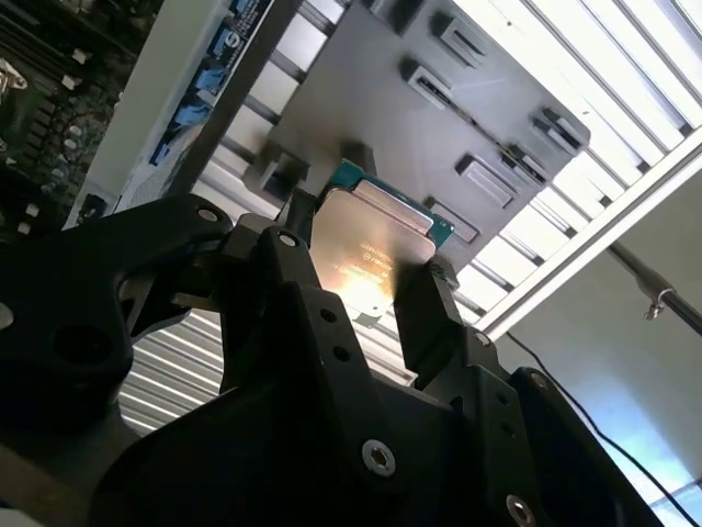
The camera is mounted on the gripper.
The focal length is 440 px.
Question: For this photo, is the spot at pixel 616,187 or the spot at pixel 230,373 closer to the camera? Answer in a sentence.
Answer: Of the spot at pixel 616,187 and the spot at pixel 230,373, nearest the camera position is the spot at pixel 230,373.

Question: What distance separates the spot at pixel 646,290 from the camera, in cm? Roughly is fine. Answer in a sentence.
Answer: The image puts the spot at pixel 646,290 at a depth of 58 cm.

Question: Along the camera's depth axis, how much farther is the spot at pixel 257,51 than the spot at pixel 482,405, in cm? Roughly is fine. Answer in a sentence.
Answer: The range offset of the spot at pixel 257,51 beyond the spot at pixel 482,405 is 22 cm.

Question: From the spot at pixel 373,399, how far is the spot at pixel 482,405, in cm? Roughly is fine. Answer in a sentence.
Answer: Measured in 3D, the distance from the spot at pixel 373,399 to the spot at pixel 482,405 is 3 cm.

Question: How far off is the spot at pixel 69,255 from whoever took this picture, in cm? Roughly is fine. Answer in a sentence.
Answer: In this image, the depth of the spot at pixel 69,255 is roughly 7 cm.

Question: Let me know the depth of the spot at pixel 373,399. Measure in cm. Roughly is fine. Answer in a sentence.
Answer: The spot at pixel 373,399 is at a depth of 7 cm.

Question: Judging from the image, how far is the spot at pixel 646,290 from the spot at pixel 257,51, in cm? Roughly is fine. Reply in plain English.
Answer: Straight-line distance, the spot at pixel 646,290 to the spot at pixel 257,51: 57 cm.

